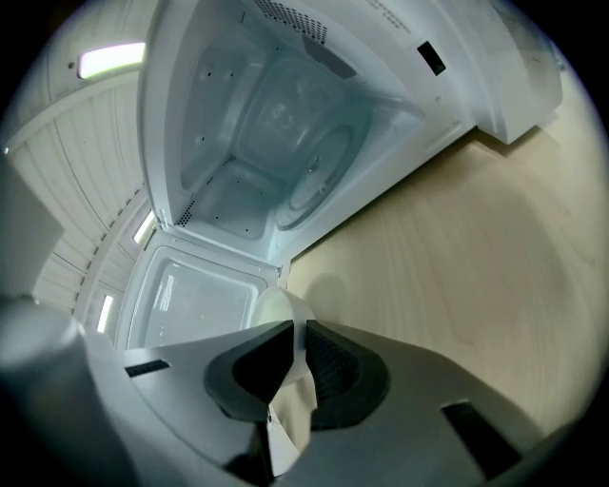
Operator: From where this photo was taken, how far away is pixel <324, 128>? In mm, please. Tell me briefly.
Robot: Around 261 millimetres.
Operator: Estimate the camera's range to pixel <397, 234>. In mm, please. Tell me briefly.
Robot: 123 millimetres from the camera.
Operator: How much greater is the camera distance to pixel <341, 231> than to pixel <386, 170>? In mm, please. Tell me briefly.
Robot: Pixel <341, 231> is farther by 86 millimetres.
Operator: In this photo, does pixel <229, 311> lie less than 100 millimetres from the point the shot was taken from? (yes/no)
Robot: No
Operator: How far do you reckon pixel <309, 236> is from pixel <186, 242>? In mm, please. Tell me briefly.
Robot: About 200 millimetres.
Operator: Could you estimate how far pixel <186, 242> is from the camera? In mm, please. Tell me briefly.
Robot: 201 millimetres or so.
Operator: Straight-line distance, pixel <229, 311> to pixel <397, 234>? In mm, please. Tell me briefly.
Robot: About 260 millimetres.
